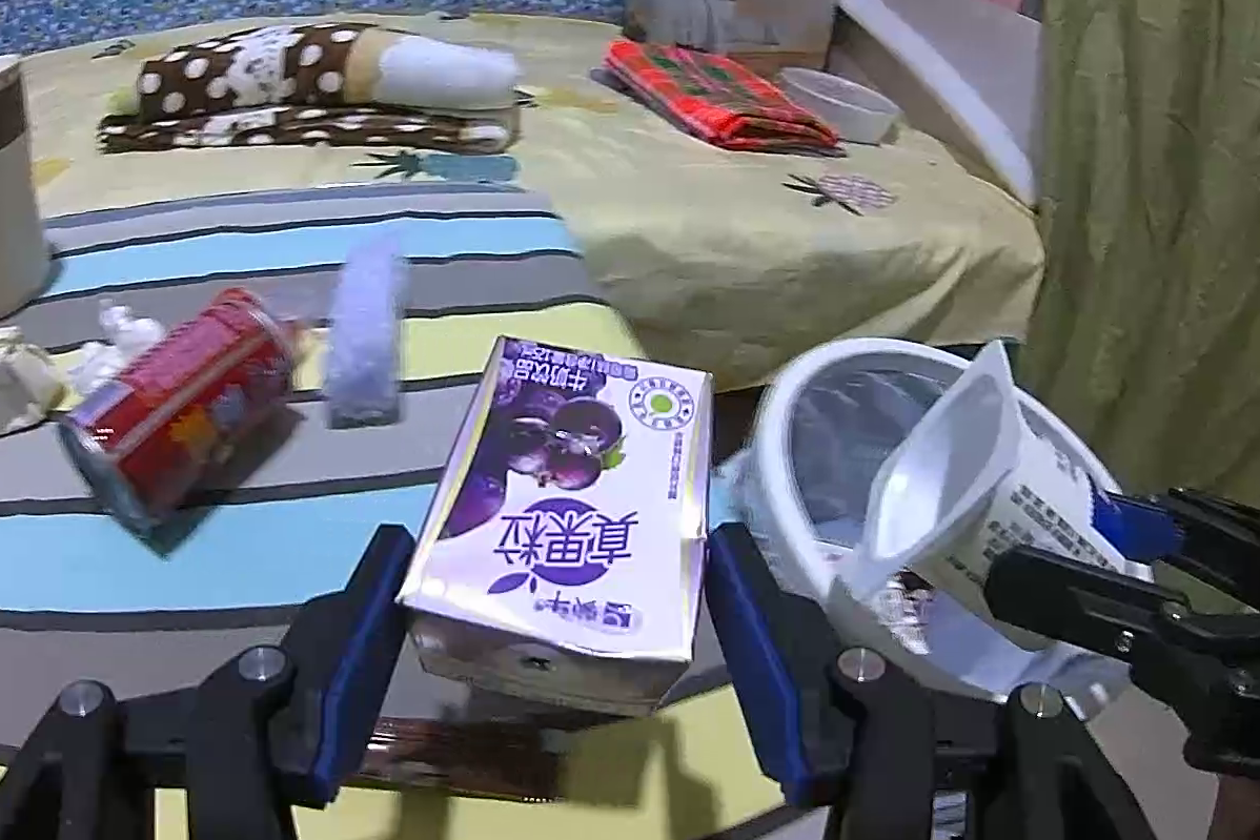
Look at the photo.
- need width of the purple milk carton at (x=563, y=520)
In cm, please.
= 5.0
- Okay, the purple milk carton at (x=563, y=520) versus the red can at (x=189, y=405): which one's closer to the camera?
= purple milk carton
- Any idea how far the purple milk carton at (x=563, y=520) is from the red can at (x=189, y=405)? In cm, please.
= 14.5
